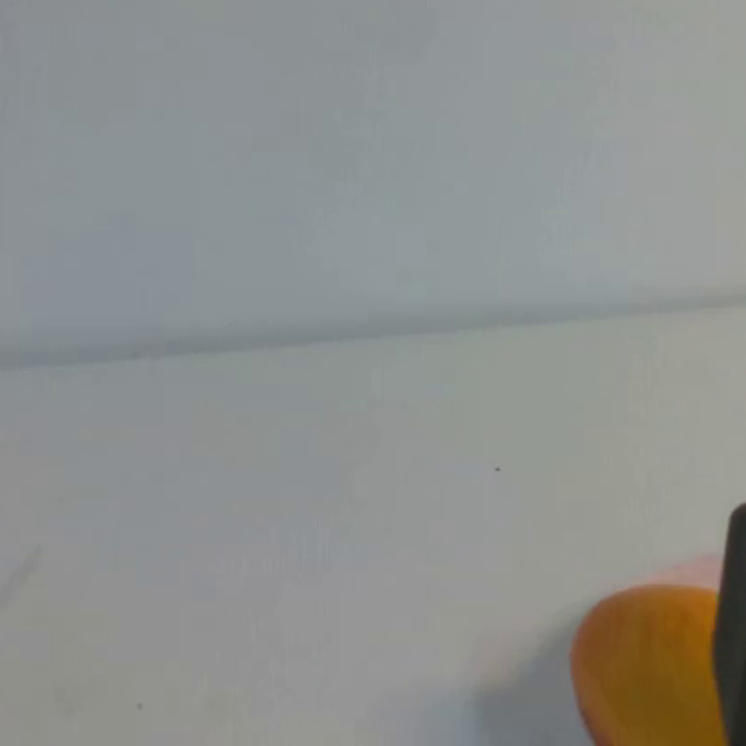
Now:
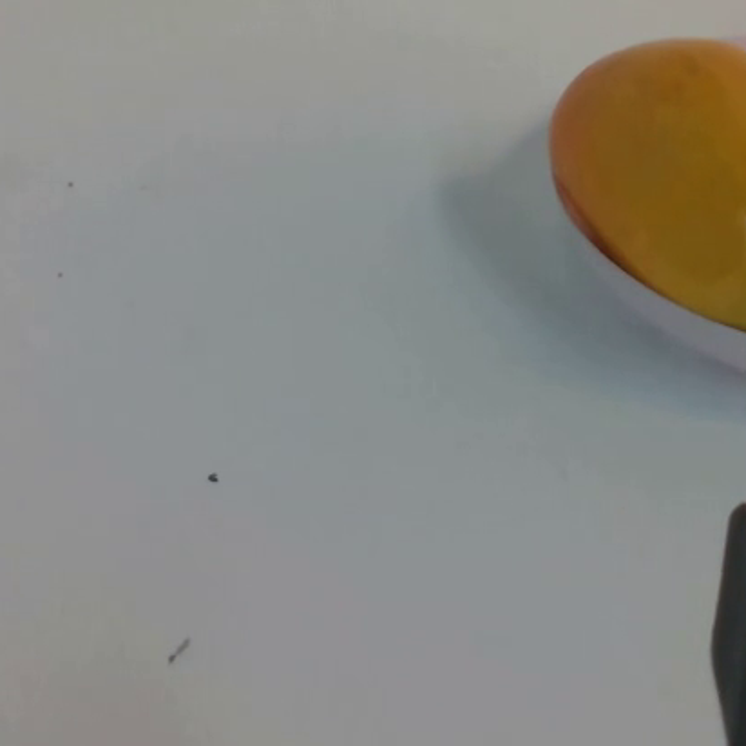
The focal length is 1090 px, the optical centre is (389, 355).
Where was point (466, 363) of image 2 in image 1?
out of view
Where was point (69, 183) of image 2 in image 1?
[141, 702]
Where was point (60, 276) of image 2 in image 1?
out of view
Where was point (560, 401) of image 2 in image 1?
out of view
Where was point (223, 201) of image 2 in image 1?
[279, 718]
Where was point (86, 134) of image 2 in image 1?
[157, 650]
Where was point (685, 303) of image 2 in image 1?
out of view
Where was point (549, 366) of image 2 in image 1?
out of view
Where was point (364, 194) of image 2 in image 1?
[407, 708]
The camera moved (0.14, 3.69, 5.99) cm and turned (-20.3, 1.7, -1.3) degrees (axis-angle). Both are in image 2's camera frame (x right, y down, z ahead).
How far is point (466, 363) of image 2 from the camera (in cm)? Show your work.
Same point in image 1: out of view, so can't triangulate
Depth by eye: about 31.4 cm
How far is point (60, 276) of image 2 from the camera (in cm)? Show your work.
Same point in image 1: out of view, so can't triangulate
Depth by eye: about 34.6 cm
